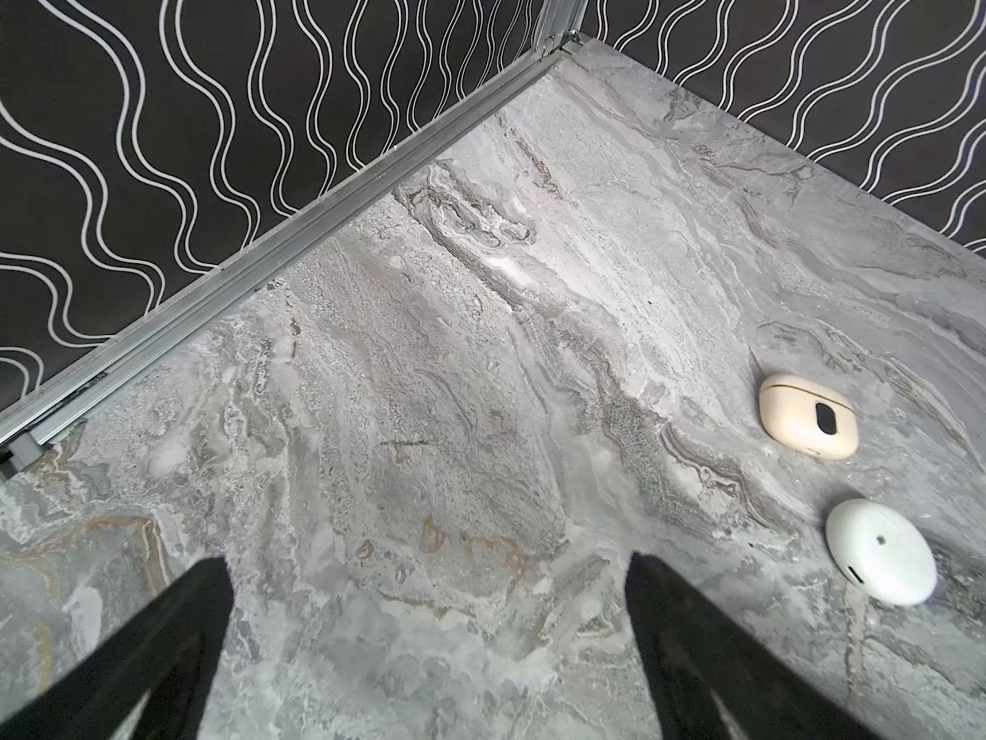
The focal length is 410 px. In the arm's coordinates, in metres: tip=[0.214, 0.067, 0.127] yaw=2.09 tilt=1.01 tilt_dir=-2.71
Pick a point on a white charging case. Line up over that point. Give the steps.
White charging case: pixel (809, 420)
Spot straight below the gripper: (394, 599)
Gap right in the picture: about 0.246 m
Gap up in the picture: about 0.085 m
Picture right, in the arm's axes = (cos(yaw), sin(yaw)) = (cos(2.09), sin(2.09)) = (-0.496, 0.868)
Picture up, in the arm's axes = (-sin(yaw), cos(yaw)) = (-0.868, -0.496)
Move = gap right * picture right + gap up * picture up = 0.246 * (-0.496, 0.868) + 0.085 * (-0.868, -0.496) = (-0.196, 0.171) m
Goal = tip + move = (0.214, 0.067) + (-0.196, 0.171) = (0.018, 0.238) m
Length of the move = sqrt((-0.196)^2 + 0.171^2) = 0.260 m
Lined up to begin with (within 0.02 m)? 0.260 >= 0.02, so no
